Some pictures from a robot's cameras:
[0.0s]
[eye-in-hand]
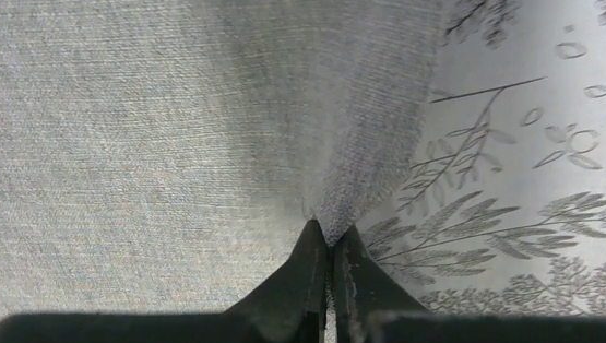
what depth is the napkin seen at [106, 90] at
The napkin seen at [106, 90] lies at roughly 147 mm from the camera.
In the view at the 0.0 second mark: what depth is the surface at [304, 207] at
The photo places the surface at [304, 207] at a depth of 161 mm.
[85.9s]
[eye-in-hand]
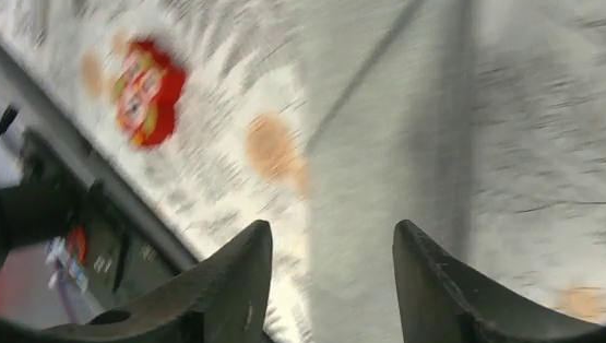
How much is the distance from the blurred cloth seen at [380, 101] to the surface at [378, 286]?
Measured point to point, the blurred cloth seen at [380, 101] and the surface at [378, 286] are 99 mm apart.
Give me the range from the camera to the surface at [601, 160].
The estimated depth of the surface at [601, 160] from the camera is 171 mm.
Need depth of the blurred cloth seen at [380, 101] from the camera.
The camera sees the blurred cloth seen at [380, 101] at a depth of 231 mm.
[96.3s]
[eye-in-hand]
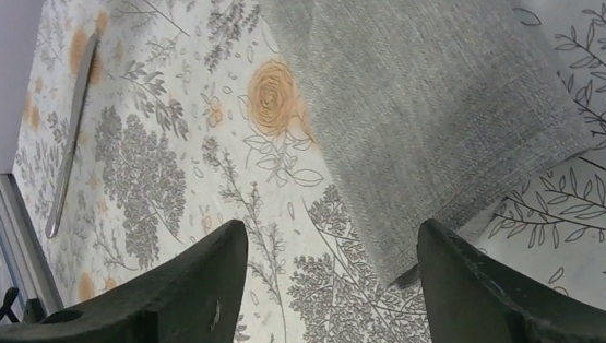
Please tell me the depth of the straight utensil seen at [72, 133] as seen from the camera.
Seen from the camera, the straight utensil seen at [72, 133] lies at a depth of 449 mm.
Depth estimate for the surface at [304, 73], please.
The range from the camera to the surface at [304, 73] is 200 mm.
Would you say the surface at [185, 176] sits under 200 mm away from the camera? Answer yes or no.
no
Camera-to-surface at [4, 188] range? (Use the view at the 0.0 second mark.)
In camera coordinates, the surface at [4, 188] has a depth of 177 mm.
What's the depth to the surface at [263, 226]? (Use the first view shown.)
The depth of the surface at [263, 226] is 170 mm.
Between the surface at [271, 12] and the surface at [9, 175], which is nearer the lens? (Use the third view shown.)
Of the surface at [9, 175] and the surface at [271, 12], the lower depth value goes to the surface at [271, 12].
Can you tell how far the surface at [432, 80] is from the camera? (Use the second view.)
The surface at [432, 80] appears at a camera distance of 210 mm.
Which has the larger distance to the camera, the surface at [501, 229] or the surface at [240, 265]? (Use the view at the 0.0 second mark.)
Between the surface at [240, 265] and the surface at [501, 229], the one that lies farther from the camera is the surface at [240, 265].
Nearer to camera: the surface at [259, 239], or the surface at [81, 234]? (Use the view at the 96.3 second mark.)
Comparing how far the surface at [259, 239] and the surface at [81, 234] are from the camera, the nearer is the surface at [259, 239].
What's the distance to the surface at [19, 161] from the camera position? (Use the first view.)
Relative to the camera, the surface at [19, 161] sits at a depth of 168 mm.
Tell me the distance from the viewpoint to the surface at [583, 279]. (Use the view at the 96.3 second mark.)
Looking through the camera, the surface at [583, 279] is about 143 mm away.
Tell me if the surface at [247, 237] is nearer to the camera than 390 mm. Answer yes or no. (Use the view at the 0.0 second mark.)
yes
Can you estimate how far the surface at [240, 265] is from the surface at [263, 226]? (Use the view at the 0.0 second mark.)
distance from the surface at [263, 226] to the surface at [240, 265] is roughly 23 mm
